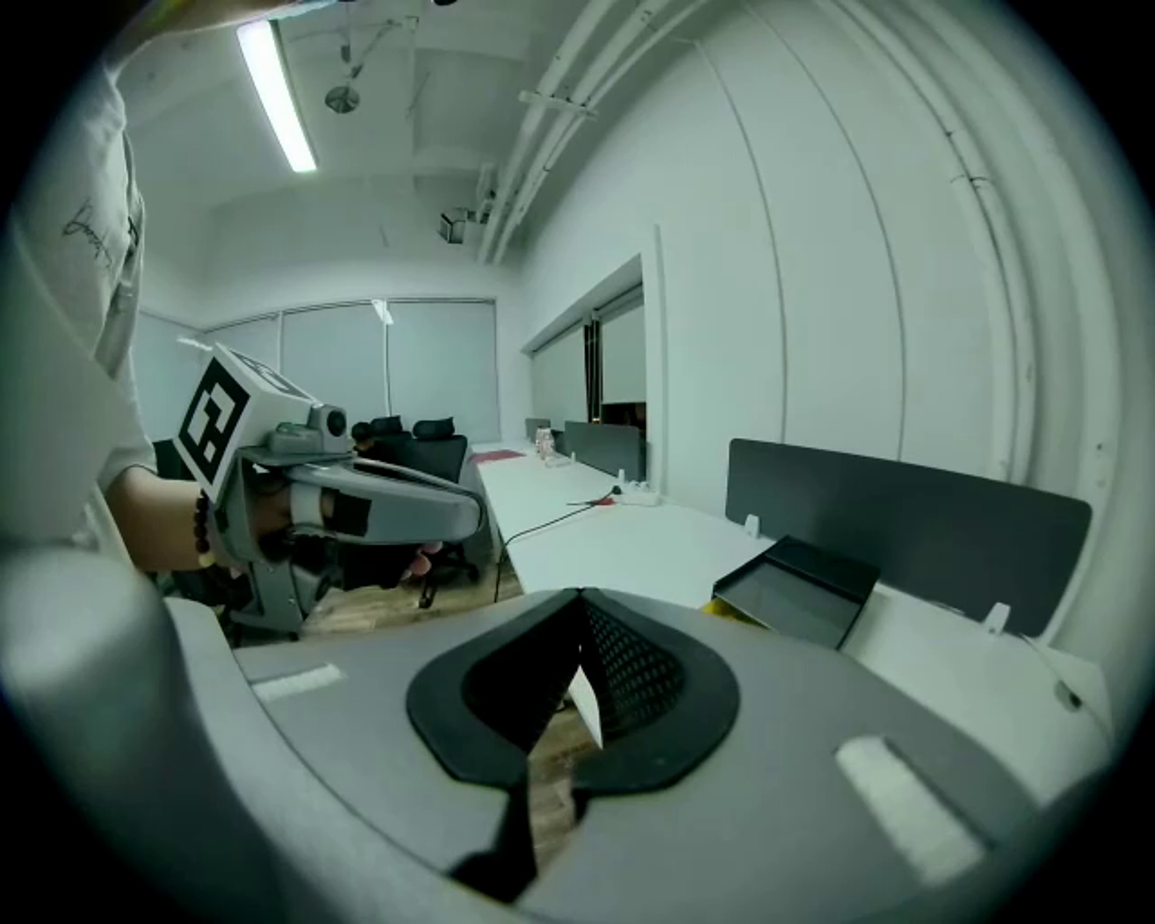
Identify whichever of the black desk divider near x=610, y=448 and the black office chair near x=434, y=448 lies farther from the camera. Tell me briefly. The black office chair.
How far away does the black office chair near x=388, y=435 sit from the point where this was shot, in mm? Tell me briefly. Estimated at 2234mm.
